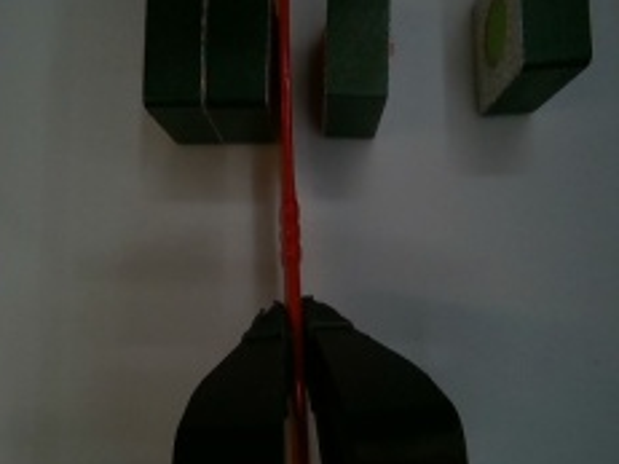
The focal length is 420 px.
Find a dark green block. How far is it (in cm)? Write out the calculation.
Location: (357, 17)
Endpoints: (325, 44), (387, 46)
Span in the image = √((387 − 325)² + (46 − 44)²) = 62 px
Real span ≈ 1.6 cm
Distance from the camera = focal length × real span / span in the image = 420 × 1.6 / 62 = 10.8 cm
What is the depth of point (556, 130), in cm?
13.6
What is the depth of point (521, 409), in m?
0.133
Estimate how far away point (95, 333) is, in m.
0.144
